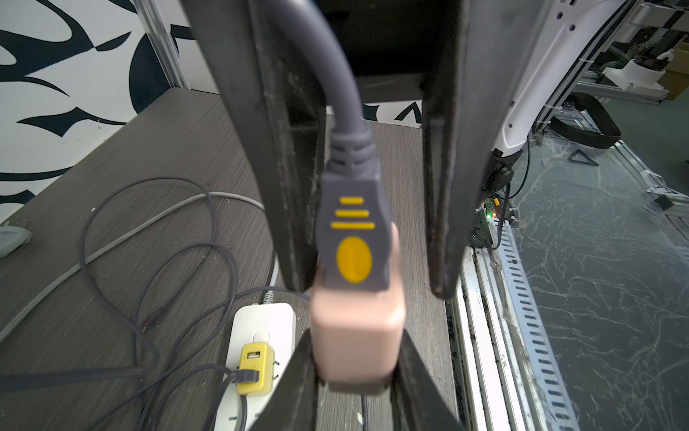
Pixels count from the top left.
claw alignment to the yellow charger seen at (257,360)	0.093m to the left; 0.146m down
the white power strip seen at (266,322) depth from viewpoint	0.302m
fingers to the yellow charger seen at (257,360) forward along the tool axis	0.087m
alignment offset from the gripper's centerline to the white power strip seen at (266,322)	0.106m to the left; 0.169m down
